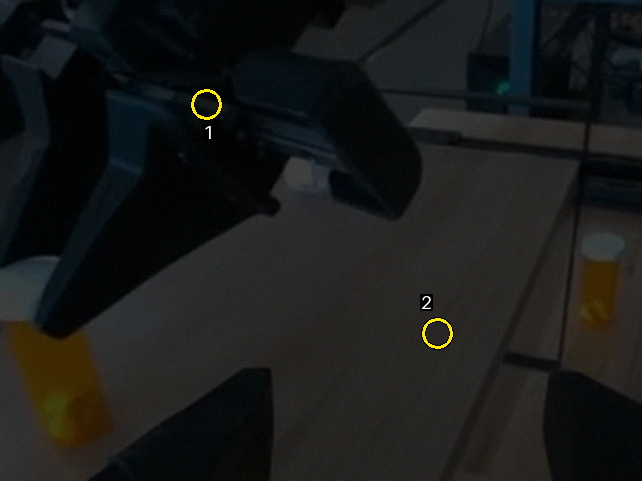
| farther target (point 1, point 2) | point 2 |
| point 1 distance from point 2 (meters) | 0.126 |
